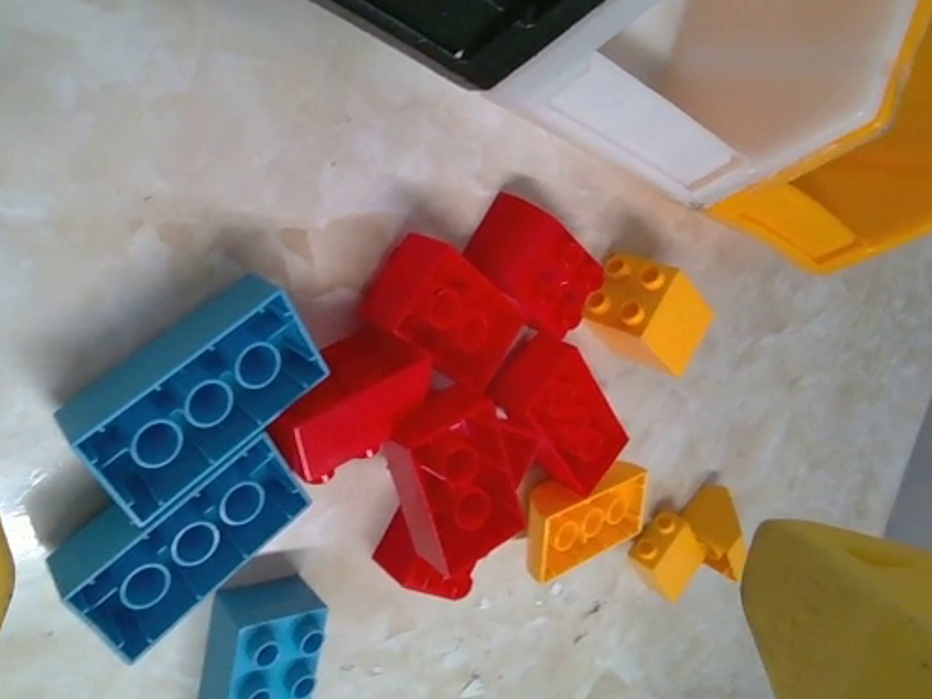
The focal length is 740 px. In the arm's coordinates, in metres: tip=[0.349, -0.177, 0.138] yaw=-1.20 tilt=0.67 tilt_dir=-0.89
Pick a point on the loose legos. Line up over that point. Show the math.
Loose legos: pixel (468, 389)
Spot straight below the gripper: (88, 314)
Error right in the picture ≈ 0.102 m
Error up in the picture ≈ -0.034 m
Picture right, in the arm's axes = (cos(yaw), sin(yaw)) = (cos(-1.20), sin(-1.20)) = (0.362, -0.932)
Picture up, in the arm's axes = (-sin(yaw), cos(yaw)) = (0.932, 0.362)
Move = error right · picture right + error up · picture up = 0.102 · (0.362, -0.932) + (-0.034) · (0.932, 0.362) = (0.005, -0.107) m
Goal = tip + move = (0.349, -0.177) + (0.005, -0.107) = (0.354, -0.284) m
Length of the move = √(0.005² + (-0.107)²) = 0.107 m
Already lined up (within 0.02 m)? 0.107 ≥ 0.02, so no
